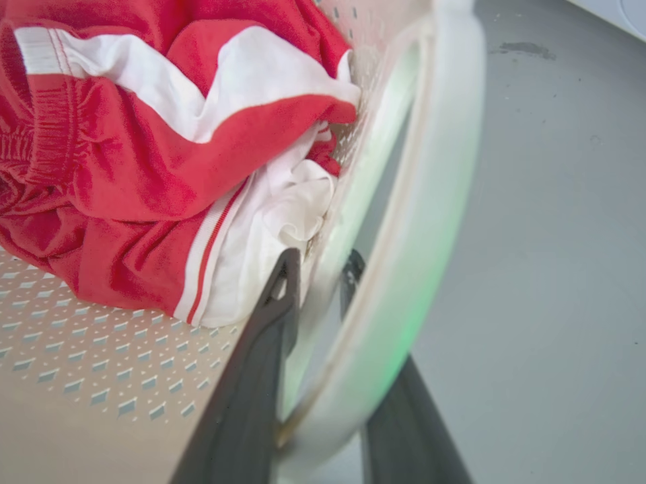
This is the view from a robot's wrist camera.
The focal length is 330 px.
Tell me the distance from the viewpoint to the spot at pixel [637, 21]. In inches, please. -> The depth is 8.5 inches.
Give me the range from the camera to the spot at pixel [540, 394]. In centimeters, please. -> About 29.7 centimeters.
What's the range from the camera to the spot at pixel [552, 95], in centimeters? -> Around 27.9 centimeters.
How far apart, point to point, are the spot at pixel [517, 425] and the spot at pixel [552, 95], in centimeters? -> It comes to 29.1 centimeters.
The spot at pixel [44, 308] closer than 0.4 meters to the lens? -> Yes.
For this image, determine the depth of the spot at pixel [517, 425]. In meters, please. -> About 0.298 meters.
